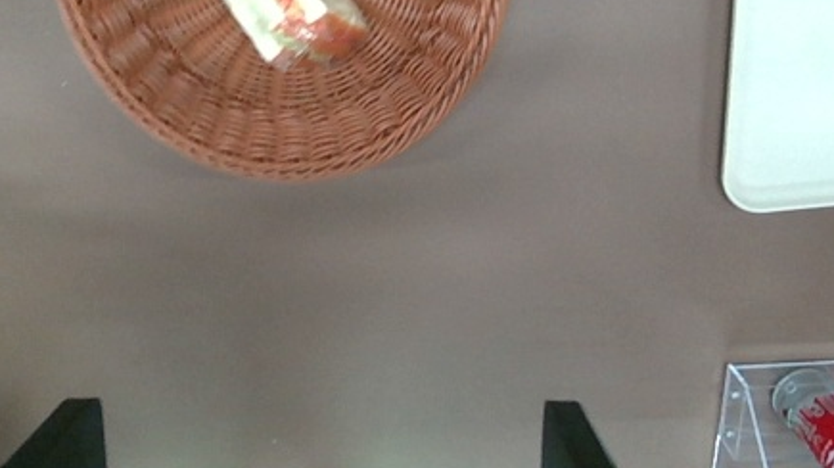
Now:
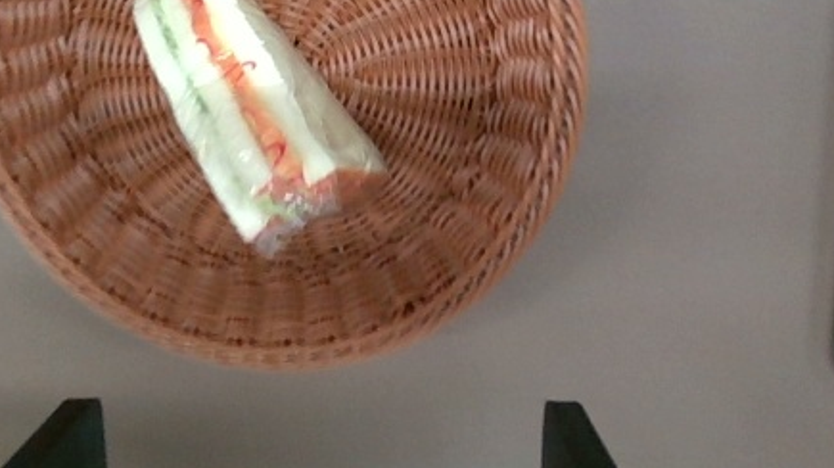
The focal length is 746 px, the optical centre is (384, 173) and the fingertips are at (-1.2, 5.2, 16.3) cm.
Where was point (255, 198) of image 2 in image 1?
[272, 32]
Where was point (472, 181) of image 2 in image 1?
[434, 39]
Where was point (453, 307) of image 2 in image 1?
[419, 130]
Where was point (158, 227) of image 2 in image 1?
[197, 79]
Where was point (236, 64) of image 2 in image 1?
out of view
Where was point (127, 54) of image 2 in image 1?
out of view
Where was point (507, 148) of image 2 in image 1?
[458, 11]
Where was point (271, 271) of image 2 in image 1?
[283, 112]
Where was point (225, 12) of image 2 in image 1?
out of view
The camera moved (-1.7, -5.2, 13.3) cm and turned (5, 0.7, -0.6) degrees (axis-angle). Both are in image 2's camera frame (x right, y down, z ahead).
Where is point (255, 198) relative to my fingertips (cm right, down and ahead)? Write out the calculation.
In image 1: (272, 32)
Lens distortion: small
Without the rotation = (272, 32) rotated by (-5, -0.7, 0.6) degrees = (265, 97)
Disparity in y = 97 - 198 = -101 px
Pixels from centre = 97 - 173 = -76 px
Depth = (focal length × move down - pixels from centre × move ahead) / disparity = (746 × (-5.2) - (-76) × 13.3) / (-101) = (-3879.2 - (-1010.8)) / (-101) = -2868.4 / (-101) = 28.4 cm
Right of the camera = (x - centre x) × depth / focal length = (255 - 384) × 28.4 / 746 = -4.9 cm
Down from the camera = (y - centre y) × depth / focal length = (198 - 173) × 28.4 / 746 = 1.0 cm
From the fingertips = (right, down, depth) - fingertips = (-4.9, 1.0, 28.4) - (-1.2, 5.2, 16.3) = (-3.7, -4.2, 12.1) cm
Would closing now pinch that exact spot? no
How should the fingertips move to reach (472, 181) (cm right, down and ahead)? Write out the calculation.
In image 1: (434, 39)
Lens distortion: small
Without the rotation = (434, 39) rotated by (-5, -0.7, 0.6) degrees = (425, 106)
Disparity in y = 106 - 181 = -75 px
Pixels from centre = 106 - 173 = -67 px
Depth = (focal length × move down - pixels from centre × move ahead) / disparity = (746 × (-5.2) - (-67) × 13.3) / (-75) = (-3879.2 - (-891.1)) / (-75) = -2988.1 / (-75) = 39.8 cm
Right of the camera = (x - centre x) × depth / focal length = (472 - 384) × 39.8 / 746 = 4.7 cm
Down from the camera = (y - centre y) × depth / focal length = (181 - 173) × 39.8 / 746 = 0.4 cm
From the fingertips = (right, down, depth) - fingertips = (4.7, 0.4, 39.8) - (-1.2, 5.2, 16.3) = (5.9, -4.8, 23.5) cm
Would closing now pinch that exact spot? no
